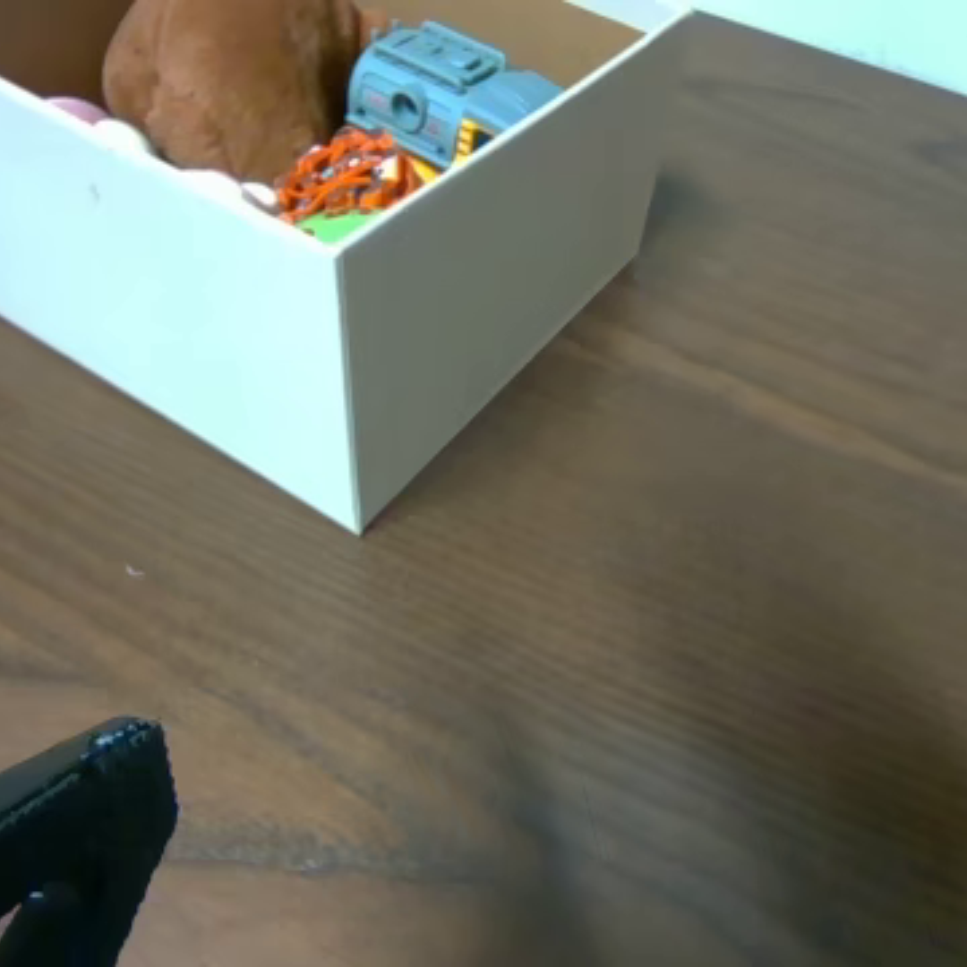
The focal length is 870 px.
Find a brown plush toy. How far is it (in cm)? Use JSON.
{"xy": [224, 68], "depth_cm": 28.9}
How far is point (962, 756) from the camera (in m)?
0.243
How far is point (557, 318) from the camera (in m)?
0.325
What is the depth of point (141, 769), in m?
0.093
